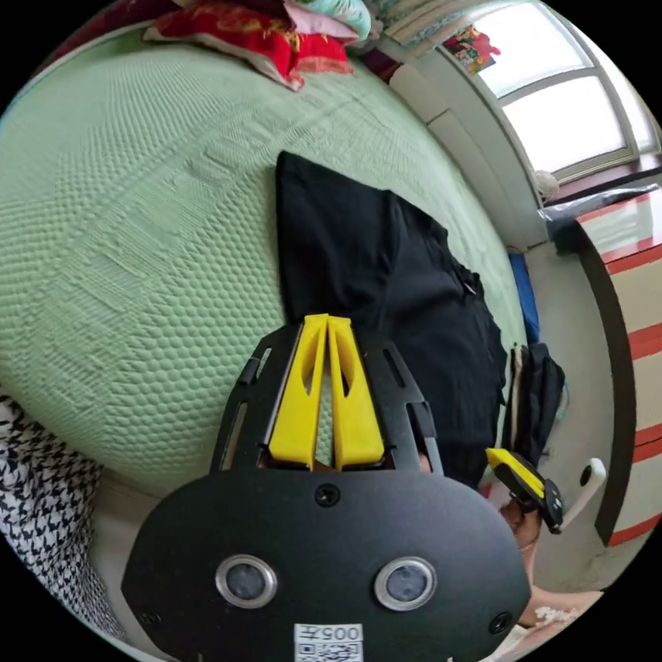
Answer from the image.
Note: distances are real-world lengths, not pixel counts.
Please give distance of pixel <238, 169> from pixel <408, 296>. About 24.4 cm apart.
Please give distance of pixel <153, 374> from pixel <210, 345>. About 4.5 cm apart.
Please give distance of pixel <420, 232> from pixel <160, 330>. About 36.3 cm apart.
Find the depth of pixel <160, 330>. Roughly 11.6 cm.
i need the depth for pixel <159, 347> Close to 11.5 cm.
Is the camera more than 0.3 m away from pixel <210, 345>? no
